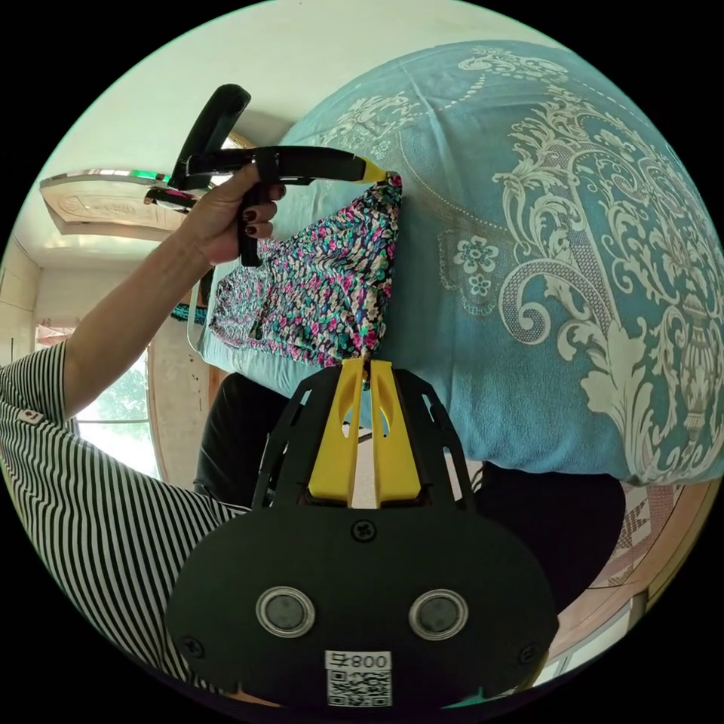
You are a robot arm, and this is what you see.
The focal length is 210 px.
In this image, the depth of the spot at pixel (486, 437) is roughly 149 mm.
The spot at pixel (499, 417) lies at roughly 141 mm from the camera.
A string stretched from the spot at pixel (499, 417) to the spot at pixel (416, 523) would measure 133 mm.
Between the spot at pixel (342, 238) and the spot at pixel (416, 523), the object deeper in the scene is the spot at pixel (342, 238).
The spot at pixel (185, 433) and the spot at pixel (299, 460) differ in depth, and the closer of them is the spot at pixel (299, 460).
